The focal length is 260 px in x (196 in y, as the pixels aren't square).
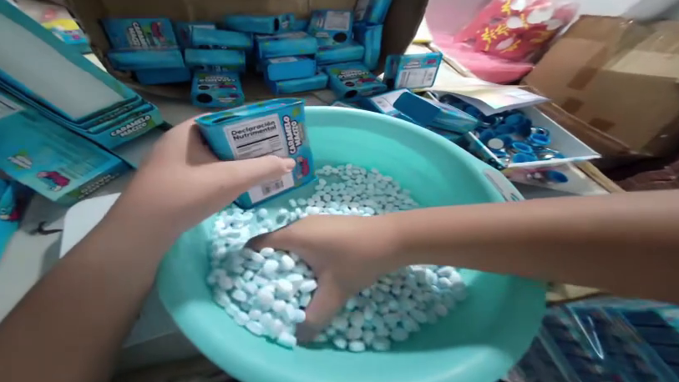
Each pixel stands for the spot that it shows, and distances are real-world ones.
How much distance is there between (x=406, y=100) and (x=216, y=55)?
0.32m

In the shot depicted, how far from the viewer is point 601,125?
106.2 centimetres

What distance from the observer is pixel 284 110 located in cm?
17.6

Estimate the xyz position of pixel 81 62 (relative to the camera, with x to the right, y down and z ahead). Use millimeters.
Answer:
(-336, -219, 254)

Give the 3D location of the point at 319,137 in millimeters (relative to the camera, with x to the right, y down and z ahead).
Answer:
(-31, -103, 371)

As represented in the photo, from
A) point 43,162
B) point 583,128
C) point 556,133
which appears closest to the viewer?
point 43,162

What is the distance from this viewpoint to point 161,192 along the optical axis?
13.1 centimetres

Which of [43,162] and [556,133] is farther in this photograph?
[556,133]

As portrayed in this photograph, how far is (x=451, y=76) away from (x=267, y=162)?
618 mm

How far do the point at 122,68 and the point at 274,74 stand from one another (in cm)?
22.7

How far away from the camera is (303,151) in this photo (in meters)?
0.21

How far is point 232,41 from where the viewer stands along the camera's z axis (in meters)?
0.35

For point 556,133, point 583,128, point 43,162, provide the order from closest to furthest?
point 43,162, point 556,133, point 583,128

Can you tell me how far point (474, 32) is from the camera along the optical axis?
3.549ft

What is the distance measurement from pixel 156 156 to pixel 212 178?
46 millimetres

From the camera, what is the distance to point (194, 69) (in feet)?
1.22

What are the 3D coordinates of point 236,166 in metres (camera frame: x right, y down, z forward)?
(-0.064, -0.020, 0.152)

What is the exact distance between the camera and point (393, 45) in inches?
18.13

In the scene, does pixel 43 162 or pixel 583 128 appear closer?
pixel 43 162

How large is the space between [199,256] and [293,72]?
37.9 centimetres

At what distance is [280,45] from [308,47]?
4.7 centimetres

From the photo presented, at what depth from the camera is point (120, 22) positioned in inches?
11.52
